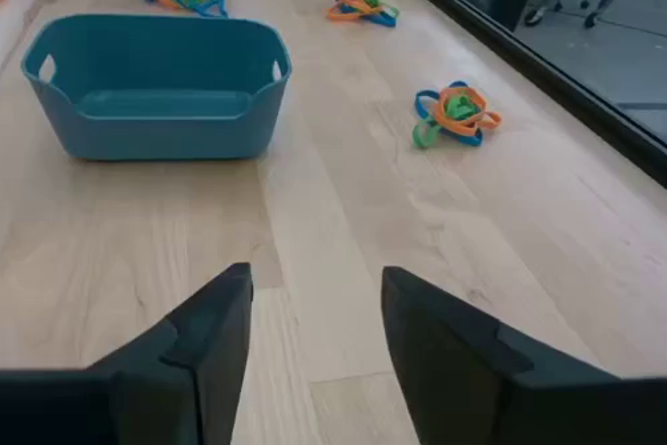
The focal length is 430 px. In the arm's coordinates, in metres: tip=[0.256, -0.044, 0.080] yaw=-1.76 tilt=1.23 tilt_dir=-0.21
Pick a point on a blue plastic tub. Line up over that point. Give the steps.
Blue plastic tub: at (164, 89)
Spot straight below the gripper: (292, 432)
Offset right in the image ~ -0.096 m
Offset up in the image ~ 0.243 m
Image right, in the arm's axes = (cos(yaw), sin(yaw)) = (cos(-1.76), sin(-1.76)) = (-0.188, -0.982)
Image up, in the arm's axes = (-sin(yaw), cos(yaw)) = (0.982, -0.188)
Move = offset right * image right + offset up * image up = -0.096 * (-0.188, -0.982) + 0.243 * (0.982, -0.188) = (0.257, 0.049) m
Goal = tip + move = (0.256, -0.044) + (0.257, 0.049) = (0.513, 0.005) m
Length of the move = sqrt(0.257**2 + 0.049**2) = 0.262 m
Lined up to begin with (within 0.02 m)? 0.262 >= 0.02, so no
